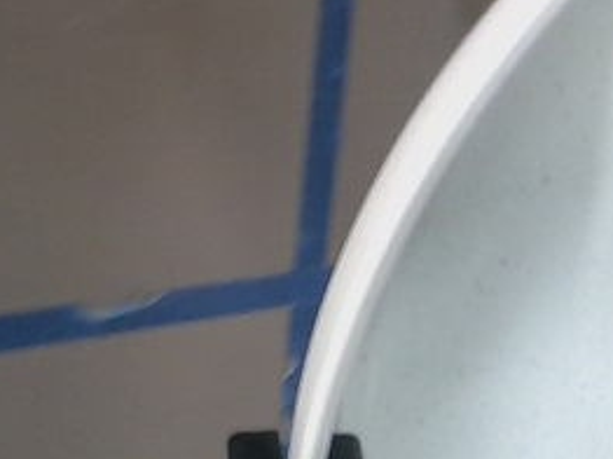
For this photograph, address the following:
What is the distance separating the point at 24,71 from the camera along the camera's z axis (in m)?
0.237

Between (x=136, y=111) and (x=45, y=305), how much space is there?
0.169 feet

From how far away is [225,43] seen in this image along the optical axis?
0.259 meters

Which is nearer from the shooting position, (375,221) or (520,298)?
(375,221)

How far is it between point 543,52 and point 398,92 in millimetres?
136

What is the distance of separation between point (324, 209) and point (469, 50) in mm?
148

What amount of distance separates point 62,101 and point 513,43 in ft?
0.436

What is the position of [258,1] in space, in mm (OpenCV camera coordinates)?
(-11, -54, 259)

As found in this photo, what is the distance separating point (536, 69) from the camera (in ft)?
0.500

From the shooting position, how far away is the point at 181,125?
260mm

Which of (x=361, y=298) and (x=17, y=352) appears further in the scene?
(x=17, y=352)

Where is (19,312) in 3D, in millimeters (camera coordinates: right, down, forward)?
(-68, 20, 256)

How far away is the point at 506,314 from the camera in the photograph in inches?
6.76

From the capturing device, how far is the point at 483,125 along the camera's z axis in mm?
151

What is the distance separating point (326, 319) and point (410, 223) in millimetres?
16

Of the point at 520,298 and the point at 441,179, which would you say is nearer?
the point at 441,179

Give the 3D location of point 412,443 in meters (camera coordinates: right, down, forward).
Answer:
(0.016, 0.033, 0.172)

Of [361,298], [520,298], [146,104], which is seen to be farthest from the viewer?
[146,104]

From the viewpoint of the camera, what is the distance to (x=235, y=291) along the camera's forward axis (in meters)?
0.284

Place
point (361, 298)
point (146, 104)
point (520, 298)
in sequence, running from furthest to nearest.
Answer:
point (146, 104)
point (520, 298)
point (361, 298)

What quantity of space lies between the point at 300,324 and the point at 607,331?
12.5cm

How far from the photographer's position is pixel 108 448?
0.280m

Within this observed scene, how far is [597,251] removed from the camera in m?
0.175
